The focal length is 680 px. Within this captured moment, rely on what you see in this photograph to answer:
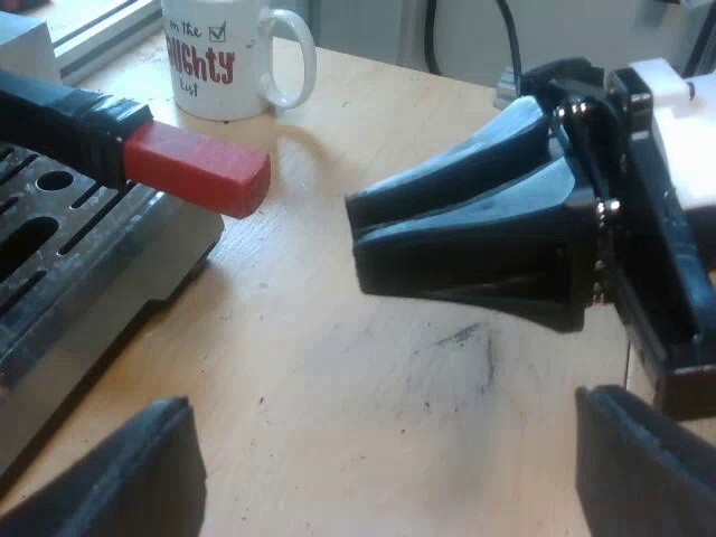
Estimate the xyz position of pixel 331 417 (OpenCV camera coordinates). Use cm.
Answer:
(-1.8, 6.6, 34.1)

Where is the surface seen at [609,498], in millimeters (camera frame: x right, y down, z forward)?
(38, 33, 106)

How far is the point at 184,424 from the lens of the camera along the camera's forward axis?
0.363 feet

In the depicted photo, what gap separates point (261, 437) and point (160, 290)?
0.099 m

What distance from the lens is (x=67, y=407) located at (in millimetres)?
332

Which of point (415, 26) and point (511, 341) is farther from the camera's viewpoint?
point (415, 26)

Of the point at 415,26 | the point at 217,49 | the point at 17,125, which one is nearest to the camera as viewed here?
the point at 17,125

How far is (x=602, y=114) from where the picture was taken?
8.21 inches

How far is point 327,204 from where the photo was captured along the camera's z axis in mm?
471

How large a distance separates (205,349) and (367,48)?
1.064 metres

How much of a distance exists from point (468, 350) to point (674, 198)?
207mm

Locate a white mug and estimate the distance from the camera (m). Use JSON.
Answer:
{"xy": [229, 56], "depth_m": 0.501}

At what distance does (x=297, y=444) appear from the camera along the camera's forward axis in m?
0.328

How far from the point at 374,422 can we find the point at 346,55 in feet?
1.354

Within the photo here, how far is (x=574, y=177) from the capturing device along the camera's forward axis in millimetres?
203

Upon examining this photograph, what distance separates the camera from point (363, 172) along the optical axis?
502 millimetres

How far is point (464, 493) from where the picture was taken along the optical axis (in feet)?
1.039

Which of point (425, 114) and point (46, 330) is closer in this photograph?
point (46, 330)
